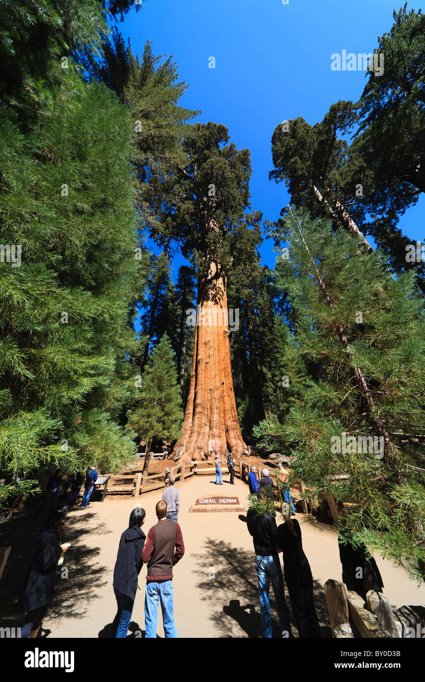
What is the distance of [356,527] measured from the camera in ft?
6.52

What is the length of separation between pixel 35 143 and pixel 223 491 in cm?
1132

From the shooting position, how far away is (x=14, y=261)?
222 cm

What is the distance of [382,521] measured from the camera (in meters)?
1.86

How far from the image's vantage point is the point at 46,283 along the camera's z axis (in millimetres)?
2451

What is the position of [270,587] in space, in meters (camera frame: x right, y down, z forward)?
(1.12, 4.75, 4.86)

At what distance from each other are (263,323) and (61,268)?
2356 centimetres

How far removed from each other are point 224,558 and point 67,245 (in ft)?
20.9

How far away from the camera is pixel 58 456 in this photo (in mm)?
2223

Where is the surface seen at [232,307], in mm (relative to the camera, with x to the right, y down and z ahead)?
(1945, -3164, 24141)

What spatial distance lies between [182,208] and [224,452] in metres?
14.8

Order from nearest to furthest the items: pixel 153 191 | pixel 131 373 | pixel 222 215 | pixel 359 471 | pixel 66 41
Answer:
pixel 359 471 < pixel 66 41 < pixel 131 373 < pixel 153 191 < pixel 222 215

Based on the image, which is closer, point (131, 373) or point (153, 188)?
point (131, 373)

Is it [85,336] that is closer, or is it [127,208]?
[85,336]

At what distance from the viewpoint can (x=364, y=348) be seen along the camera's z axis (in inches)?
92.6

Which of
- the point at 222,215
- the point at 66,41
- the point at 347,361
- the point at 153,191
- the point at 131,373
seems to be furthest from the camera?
the point at 222,215

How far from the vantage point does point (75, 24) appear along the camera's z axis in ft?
10.4

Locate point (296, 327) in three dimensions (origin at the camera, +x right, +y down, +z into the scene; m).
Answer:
(0.89, -0.14, 2.69)

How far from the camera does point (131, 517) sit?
3.09m

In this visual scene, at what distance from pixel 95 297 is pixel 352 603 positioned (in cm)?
463

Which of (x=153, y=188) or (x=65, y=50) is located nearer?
(x=65, y=50)

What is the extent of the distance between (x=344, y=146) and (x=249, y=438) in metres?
21.9

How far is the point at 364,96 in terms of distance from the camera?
40.7 feet
